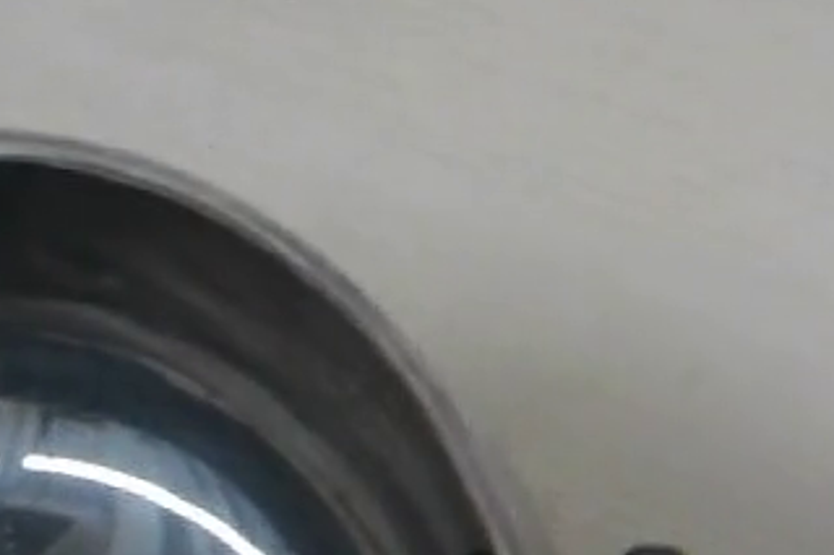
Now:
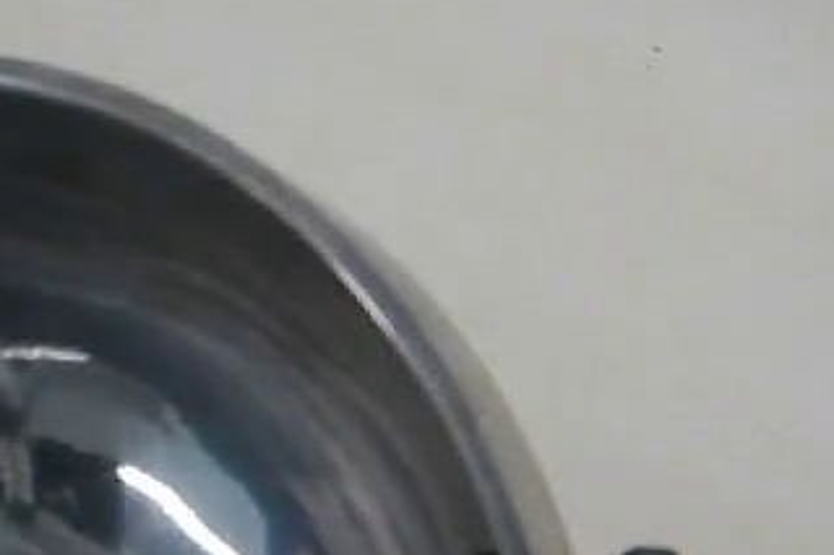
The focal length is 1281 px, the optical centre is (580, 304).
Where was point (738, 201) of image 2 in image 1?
out of view
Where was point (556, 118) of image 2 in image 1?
out of view
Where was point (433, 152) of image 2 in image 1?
out of view
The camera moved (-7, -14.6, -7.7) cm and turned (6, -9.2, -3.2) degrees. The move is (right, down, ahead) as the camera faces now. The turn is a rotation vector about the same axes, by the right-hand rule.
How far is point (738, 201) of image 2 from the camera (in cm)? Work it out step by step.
Match in image 1: out of view, so can't triangulate
Depth ≈ 37.6 cm
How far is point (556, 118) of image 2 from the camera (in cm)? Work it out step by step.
Match in image 1: out of view, so can't triangulate
Depth ≈ 40.4 cm
